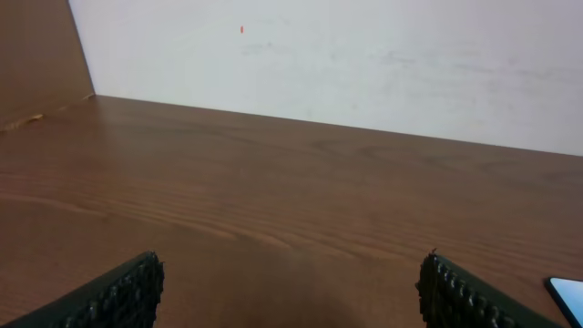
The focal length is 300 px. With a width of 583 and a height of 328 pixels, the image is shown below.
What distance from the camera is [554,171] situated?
0.51 meters

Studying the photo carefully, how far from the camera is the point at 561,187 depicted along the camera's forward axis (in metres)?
0.47

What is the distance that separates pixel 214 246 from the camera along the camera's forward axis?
0.32 metres

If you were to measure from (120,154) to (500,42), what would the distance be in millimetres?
656

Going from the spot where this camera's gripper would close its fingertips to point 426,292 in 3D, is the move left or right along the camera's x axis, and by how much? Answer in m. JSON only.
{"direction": "right", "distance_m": 0.042}

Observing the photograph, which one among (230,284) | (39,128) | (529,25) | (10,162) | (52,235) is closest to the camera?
(230,284)

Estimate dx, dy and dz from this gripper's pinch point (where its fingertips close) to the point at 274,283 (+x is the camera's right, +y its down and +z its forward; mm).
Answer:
(-18, 81, 189)

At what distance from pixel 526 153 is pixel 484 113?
0.365 feet

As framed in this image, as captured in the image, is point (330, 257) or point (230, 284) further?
point (330, 257)

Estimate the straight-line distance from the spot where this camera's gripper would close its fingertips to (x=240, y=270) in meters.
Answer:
0.22

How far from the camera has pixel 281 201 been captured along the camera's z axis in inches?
15.39

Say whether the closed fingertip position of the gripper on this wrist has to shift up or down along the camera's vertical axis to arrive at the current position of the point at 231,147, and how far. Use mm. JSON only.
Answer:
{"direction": "up", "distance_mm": 63}

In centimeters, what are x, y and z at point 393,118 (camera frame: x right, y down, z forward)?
(19.9, -9.1, 59.4)

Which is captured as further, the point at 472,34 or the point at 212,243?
the point at 472,34

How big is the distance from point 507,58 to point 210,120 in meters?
0.55

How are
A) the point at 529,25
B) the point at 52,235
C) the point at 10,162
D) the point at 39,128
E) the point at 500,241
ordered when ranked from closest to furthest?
the point at 52,235, the point at 500,241, the point at 10,162, the point at 529,25, the point at 39,128

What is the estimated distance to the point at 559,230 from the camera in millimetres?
377

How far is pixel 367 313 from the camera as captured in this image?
264mm

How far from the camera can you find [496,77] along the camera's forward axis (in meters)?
0.53

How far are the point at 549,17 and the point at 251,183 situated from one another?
54.2 cm

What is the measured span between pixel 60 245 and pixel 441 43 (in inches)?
24.33

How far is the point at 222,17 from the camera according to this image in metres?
0.55

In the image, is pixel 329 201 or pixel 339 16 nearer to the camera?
pixel 329 201

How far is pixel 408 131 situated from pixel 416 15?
0.21 metres

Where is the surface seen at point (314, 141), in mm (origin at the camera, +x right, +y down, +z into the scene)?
(38, -42, 545)

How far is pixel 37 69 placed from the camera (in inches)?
21.13

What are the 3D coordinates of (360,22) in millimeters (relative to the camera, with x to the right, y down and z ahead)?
(116, -248, 514)
